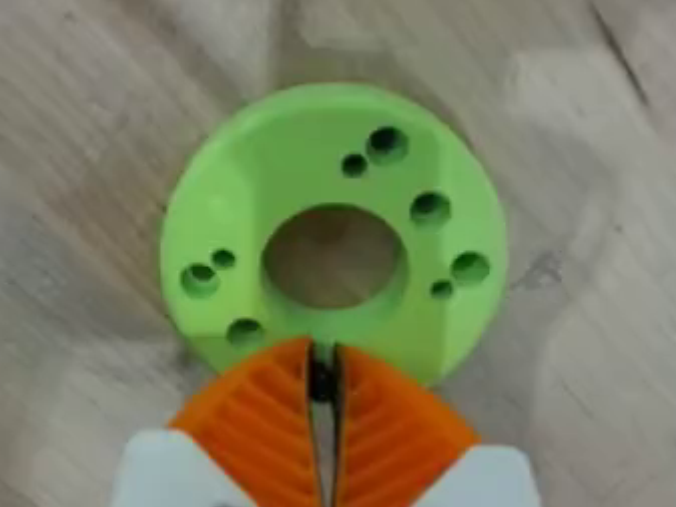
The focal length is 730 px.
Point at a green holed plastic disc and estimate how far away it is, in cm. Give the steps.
Location: (333, 143)
Opposite edges: (165, 219), (505, 242)
Size in pixels = √((505 - 165)² + (242 - 219)²) = 341 px
Physical size ≈ 8.4 cm
Distance from the camera = focal length × physical size / size in pixels = 730 × 8.4 / 341 = 18.0 cm
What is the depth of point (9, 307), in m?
0.209
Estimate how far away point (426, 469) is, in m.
0.162
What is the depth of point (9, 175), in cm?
19.1
